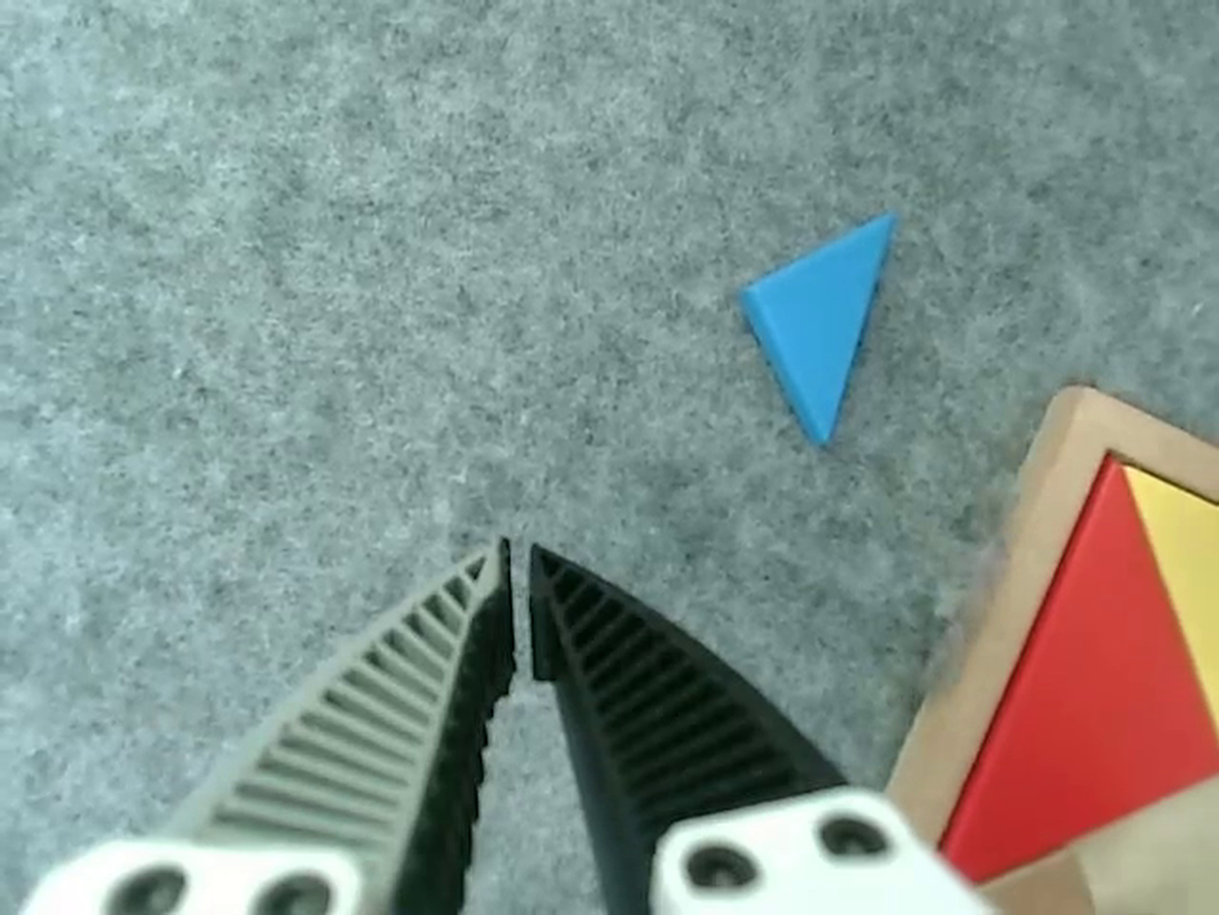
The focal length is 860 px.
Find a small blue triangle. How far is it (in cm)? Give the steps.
Location: (823, 342)
Edge pixels: (740, 295), (863, 331)
Apparent size = √((863 - 740)² + (331 - 295)²) = 128 px
True size ≈ 2.5 cm
Distance = focal length × true size / apparent size = 860 × 2.5 / 128 = 16.8 cm
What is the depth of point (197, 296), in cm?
17.0
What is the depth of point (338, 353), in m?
0.171
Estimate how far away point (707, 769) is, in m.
0.087
